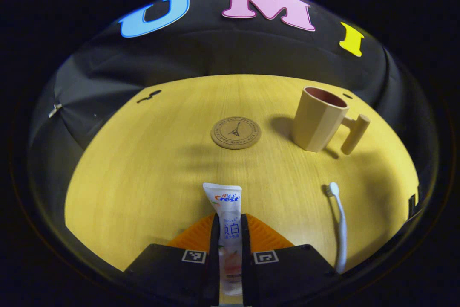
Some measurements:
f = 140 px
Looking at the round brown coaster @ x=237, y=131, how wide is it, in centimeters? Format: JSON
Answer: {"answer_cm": 9}
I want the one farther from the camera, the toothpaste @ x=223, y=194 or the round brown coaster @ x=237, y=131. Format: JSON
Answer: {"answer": "round brown coaster"}
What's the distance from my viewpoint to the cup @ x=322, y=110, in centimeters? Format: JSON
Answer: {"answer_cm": 14}
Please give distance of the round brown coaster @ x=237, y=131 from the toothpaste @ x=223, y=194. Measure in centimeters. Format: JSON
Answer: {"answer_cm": 14}
